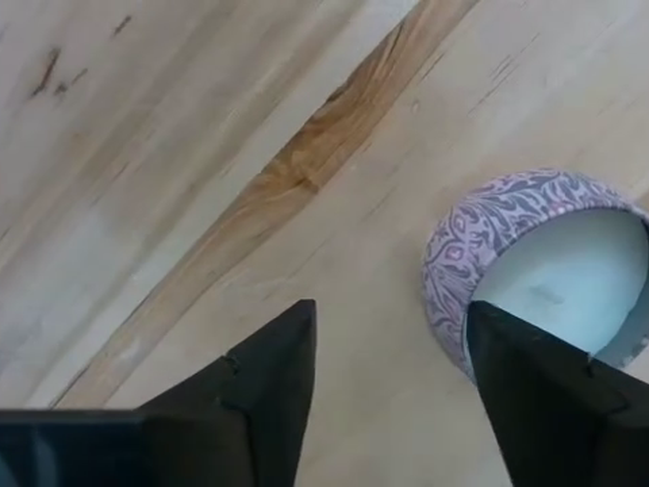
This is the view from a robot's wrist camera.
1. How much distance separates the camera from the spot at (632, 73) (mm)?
118 millimetres
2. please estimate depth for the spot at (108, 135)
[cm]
11 centimetres
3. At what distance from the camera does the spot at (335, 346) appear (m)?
0.15 metres
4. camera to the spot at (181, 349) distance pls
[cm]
14 centimetres
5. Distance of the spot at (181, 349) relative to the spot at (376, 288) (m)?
0.06 metres
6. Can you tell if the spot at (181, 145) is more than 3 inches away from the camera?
yes
